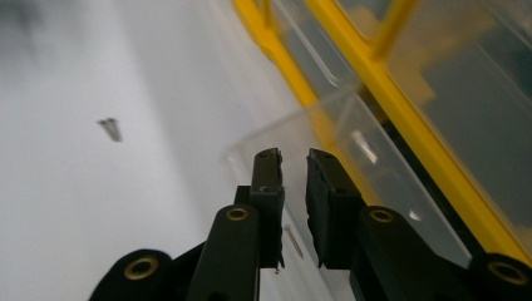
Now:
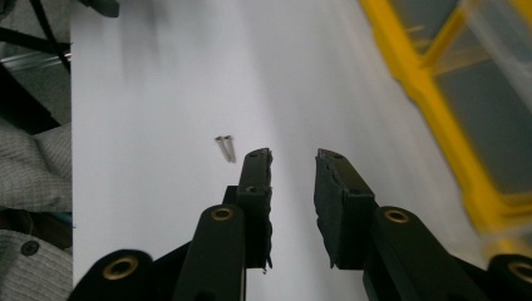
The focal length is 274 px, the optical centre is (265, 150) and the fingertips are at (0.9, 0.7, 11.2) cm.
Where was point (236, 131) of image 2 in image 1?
[119, 114]
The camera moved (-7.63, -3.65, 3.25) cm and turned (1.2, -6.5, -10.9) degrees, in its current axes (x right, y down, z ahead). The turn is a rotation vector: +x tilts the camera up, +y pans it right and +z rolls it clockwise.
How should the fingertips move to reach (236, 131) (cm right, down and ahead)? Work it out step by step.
Match in image 1: (119, 114)
Lens distortion: small
Corrected for the turn = (119, 114) rotated by (-1.2, 6.5, 10.9) degrees = (165, 99)
Disparity in x = 165 - 236 = -71 px
Pixels from centre = 165 - 265 = -100 px
Depth = (focal length * move right - pixels from centre * move ahead) / disparity = (274 * (-7.63) - (-100) * 3.25) / (-71) = (-2090.62 - (-325)) / (-71) = -1765.62 / (-71) = 24.9 cm
Right of the camera = (x - centre x) * depth / focal length = (236 - 265) * 24.9 / 274 = -2.6 cm
Down from the camera = (y - centre y) * depth / focal length = (131 - 150) * 24.9 / 274 = -1.7 cm
From the fingertips = (right, down, depth) - fingertips = (-2.6, -1.7, 24.9) - (0.9, 0.7, 11.2) = (-3.5, -2.4, 13.7) cm
If I closed now, would that point be between the fingertips? no
